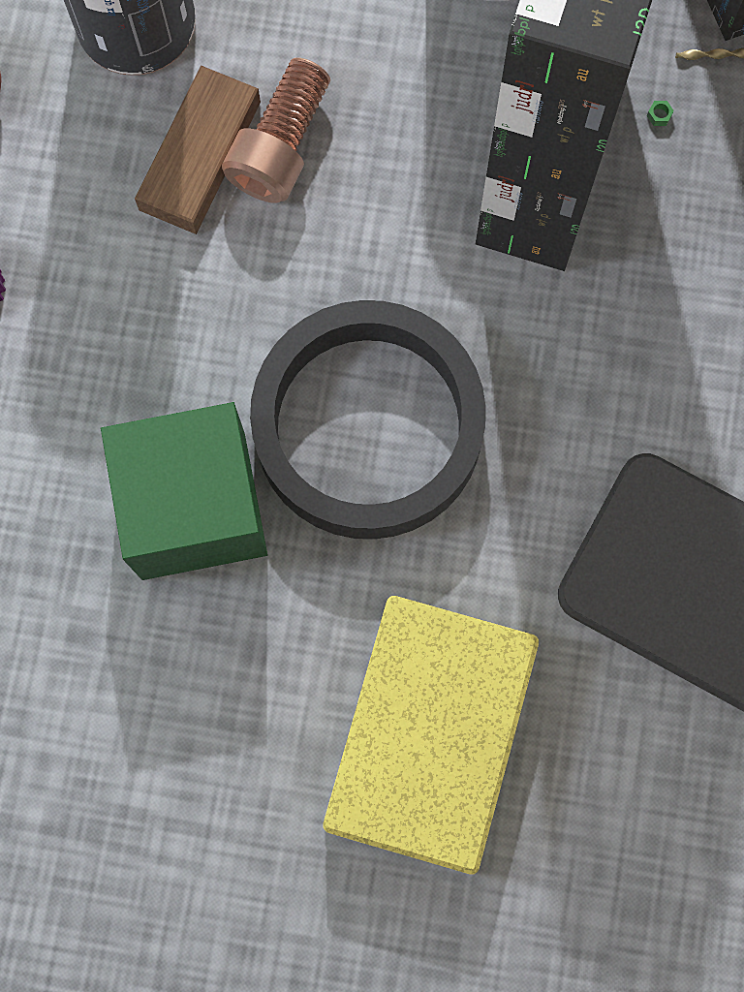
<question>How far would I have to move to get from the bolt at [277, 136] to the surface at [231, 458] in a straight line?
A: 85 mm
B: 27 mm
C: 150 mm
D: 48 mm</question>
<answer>C</answer>
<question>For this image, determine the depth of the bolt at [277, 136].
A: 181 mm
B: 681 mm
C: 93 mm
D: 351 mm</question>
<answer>B</answer>
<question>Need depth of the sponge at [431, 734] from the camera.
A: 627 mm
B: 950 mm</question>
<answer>A</answer>
